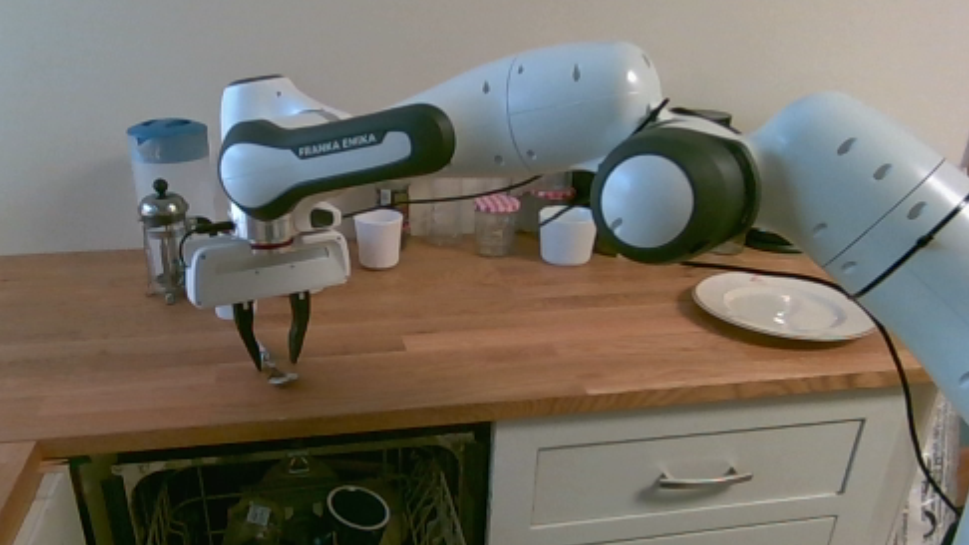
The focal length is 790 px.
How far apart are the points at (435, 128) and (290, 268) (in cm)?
33.9
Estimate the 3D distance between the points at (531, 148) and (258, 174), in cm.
26.2
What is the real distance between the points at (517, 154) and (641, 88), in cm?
11.2
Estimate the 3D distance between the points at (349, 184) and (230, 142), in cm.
13.3
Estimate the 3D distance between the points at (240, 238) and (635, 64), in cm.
48.1
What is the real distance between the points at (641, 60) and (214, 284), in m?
0.528
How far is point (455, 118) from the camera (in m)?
0.689
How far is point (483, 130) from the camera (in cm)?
68.7
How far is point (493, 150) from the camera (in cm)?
69.4
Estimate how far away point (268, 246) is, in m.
0.930
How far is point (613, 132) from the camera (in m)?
0.640
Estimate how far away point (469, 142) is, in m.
0.694
